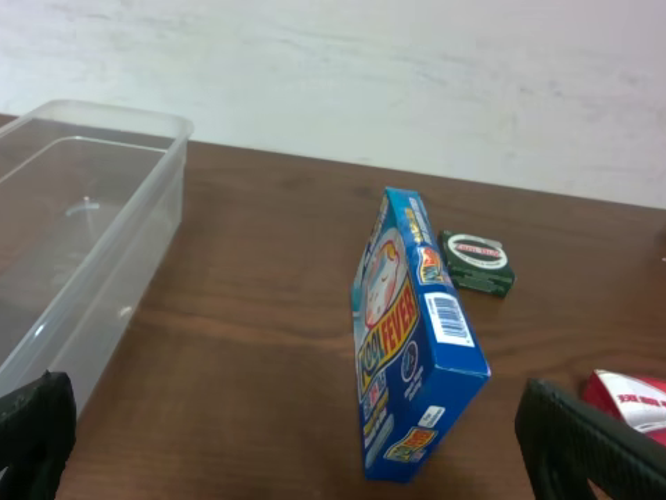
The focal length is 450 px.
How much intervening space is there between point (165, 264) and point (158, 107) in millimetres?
281

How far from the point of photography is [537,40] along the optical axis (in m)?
0.539

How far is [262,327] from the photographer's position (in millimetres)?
342

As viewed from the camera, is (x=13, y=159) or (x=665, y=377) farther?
(x=665, y=377)

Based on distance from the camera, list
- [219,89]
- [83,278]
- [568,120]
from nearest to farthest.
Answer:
1. [83,278]
2. [219,89]
3. [568,120]

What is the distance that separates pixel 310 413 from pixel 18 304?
0.736 ft

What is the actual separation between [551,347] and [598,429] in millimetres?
347

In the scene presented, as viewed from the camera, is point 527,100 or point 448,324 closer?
point 448,324

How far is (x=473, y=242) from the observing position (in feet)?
1.482

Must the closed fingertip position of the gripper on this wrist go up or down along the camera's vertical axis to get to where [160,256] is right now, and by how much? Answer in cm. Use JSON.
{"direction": "up", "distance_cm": 2.9}

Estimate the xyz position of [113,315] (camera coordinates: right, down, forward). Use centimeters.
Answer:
(-14.1, 4.2, 27.8)

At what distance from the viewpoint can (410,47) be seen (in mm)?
535

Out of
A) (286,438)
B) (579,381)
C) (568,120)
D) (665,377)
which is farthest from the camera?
(568,120)

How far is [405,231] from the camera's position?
0.954 feet

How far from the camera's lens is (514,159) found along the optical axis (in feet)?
2.053

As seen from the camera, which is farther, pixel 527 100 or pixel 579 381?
pixel 527 100

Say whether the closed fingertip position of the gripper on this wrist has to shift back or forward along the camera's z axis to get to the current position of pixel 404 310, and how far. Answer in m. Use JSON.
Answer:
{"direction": "forward", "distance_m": 0.162}

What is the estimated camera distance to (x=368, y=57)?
53.8 centimetres

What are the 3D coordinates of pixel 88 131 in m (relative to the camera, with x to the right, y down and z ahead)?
(-0.217, -0.105, 0.379)

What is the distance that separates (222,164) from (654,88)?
0.537 metres

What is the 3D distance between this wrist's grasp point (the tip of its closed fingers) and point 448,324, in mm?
147

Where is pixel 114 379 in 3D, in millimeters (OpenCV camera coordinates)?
(-140, 83, 277)

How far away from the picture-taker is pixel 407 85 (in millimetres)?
559

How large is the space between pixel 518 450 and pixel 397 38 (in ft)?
1.449

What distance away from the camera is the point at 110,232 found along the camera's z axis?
0.787ft

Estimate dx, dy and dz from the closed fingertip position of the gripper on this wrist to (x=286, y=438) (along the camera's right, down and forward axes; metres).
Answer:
(-0.020, 0.079, 0.176)

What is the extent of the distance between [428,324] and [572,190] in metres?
0.535
